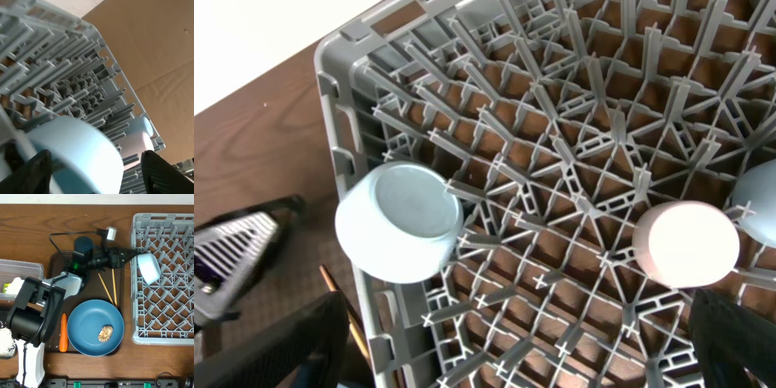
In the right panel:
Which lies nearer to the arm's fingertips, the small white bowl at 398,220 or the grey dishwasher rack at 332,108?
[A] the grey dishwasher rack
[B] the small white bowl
B
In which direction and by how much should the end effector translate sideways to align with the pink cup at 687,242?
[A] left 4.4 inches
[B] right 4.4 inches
B
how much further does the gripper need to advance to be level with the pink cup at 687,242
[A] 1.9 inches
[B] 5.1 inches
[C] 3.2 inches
B
